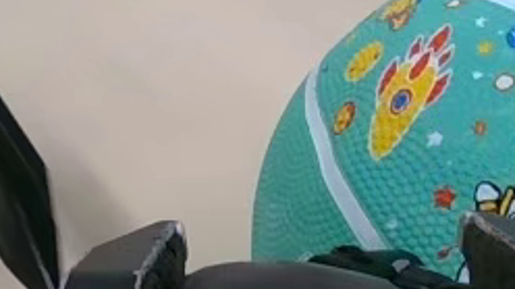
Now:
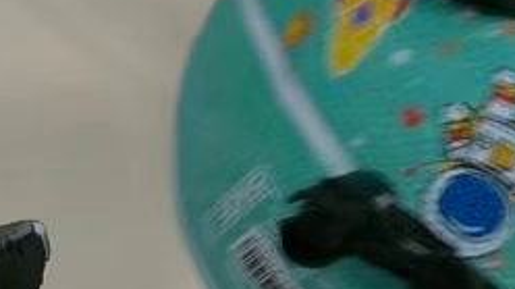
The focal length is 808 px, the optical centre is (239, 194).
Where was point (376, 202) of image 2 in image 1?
moved
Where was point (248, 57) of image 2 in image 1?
[303, 149]
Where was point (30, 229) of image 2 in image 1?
on the gripper
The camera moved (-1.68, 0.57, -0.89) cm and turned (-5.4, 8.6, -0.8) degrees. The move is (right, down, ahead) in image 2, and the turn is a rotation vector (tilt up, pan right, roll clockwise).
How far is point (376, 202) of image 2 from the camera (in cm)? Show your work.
Match in image 1: it moved, so can't triangulate
Depth ~ 18.1 cm
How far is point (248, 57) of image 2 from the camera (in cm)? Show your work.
Match in image 1: (303, 149)
Lens distortion: small
Corrected for the turn = (303, 149) rotated by (5.4, -8.6, 0.8) degrees = (183, 72)
Parallax in x = 183 - 248 = -65 px
Pixels from centre = 183 - 239 = -56 px
Depth = (focal length * move right - pixels from centre * move ahead) / parallax = (808 * (-1.68) - (-56) * (-0.89)) / (-65) = (-1357.44 - 49.84) / (-65) = -1407.28 / (-65) = 21.7 cm
